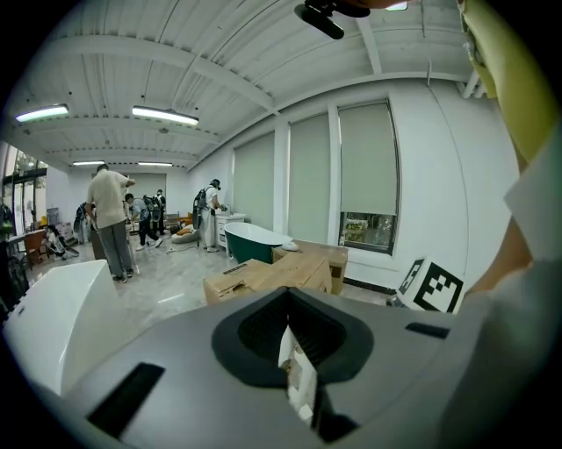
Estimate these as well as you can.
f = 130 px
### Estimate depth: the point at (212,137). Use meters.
Estimated at 2.827 meters.

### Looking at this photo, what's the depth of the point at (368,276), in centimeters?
About 148.9 centimeters from the camera.

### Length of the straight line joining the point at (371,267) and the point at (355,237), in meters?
Around 0.507 meters, point to point.

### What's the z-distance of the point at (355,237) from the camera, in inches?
Looks like 71.5 inches.

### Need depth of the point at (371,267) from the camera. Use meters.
Maybe 1.454 meters.

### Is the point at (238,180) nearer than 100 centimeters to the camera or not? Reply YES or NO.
NO

